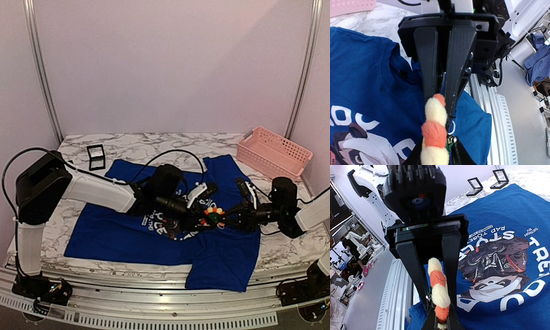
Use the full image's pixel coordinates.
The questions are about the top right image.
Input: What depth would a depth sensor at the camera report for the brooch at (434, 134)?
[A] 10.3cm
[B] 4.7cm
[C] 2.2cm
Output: [B] 4.7cm
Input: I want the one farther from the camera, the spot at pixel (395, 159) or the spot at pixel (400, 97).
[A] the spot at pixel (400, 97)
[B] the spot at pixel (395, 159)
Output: [A] the spot at pixel (400, 97)
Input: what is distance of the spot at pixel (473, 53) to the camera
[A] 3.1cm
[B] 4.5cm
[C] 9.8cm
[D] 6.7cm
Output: [C] 9.8cm
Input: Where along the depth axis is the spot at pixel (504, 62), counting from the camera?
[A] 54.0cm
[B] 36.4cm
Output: [A] 54.0cm
